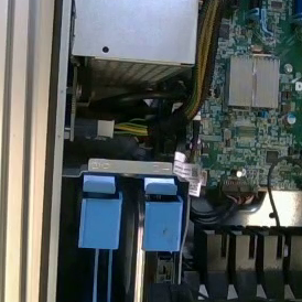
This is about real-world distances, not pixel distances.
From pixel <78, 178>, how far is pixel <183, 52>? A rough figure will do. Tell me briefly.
Between pixel <78, 178> and pixel <183, 52>, the distance is 8 cm.
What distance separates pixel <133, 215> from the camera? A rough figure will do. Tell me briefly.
The scene depth at pixel <133, 215> is 24 cm.
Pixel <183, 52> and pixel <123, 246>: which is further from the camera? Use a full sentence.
Of the pair pixel <183, 52> and pixel <123, 246>, the one farther out is pixel <123, 246>.
